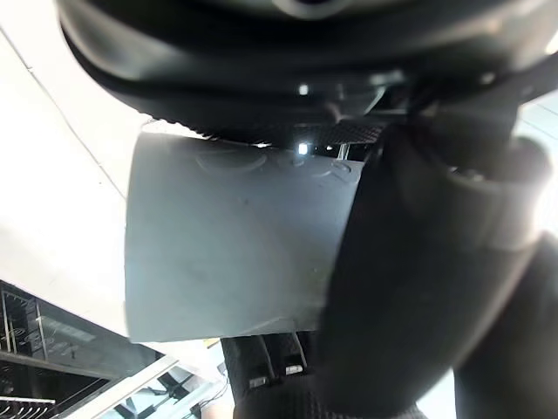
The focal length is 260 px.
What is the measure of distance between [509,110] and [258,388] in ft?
0.358

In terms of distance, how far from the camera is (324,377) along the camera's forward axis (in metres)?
0.072

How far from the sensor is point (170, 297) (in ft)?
0.218

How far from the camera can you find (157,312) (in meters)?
0.066

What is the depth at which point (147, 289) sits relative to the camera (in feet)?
0.214

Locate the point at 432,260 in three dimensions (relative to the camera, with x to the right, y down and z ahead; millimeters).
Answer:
(28, 7, 51)

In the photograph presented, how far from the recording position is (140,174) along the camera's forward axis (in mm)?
66

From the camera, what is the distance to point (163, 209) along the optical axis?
65 mm

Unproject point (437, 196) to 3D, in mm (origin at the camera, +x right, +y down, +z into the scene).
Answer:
(26, -5, 46)

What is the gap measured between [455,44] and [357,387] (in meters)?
0.076

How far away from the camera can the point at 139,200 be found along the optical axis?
2.52 inches

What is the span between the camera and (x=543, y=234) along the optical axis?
0.158 feet

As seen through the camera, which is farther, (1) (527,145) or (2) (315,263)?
(2) (315,263)

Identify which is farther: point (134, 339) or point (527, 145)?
point (134, 339)

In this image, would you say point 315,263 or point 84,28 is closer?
point 84,28

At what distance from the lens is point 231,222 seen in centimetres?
6.8

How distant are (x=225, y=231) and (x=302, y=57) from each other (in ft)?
0.142

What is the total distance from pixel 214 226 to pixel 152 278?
2.0cm

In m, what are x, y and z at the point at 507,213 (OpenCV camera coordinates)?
(0.038, -0.002, 0.045)

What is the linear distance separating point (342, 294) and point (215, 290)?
3.3 cm

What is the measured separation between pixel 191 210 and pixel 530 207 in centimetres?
7.1
